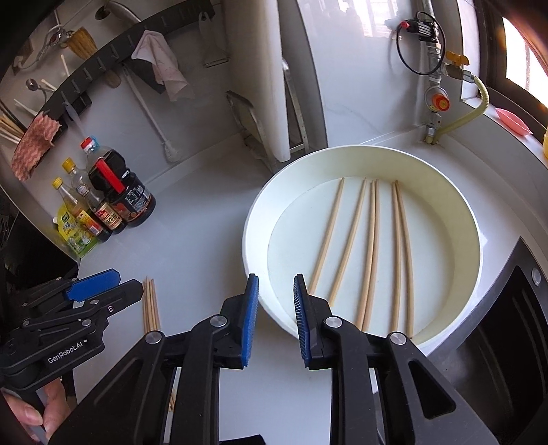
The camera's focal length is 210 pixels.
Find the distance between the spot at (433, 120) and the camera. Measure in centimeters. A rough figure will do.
30cm
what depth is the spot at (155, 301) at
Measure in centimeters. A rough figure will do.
31cm
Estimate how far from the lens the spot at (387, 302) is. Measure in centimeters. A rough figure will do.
20cm
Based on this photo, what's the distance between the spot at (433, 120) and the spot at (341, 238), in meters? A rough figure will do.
0.34m
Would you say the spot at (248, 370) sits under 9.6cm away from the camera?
no
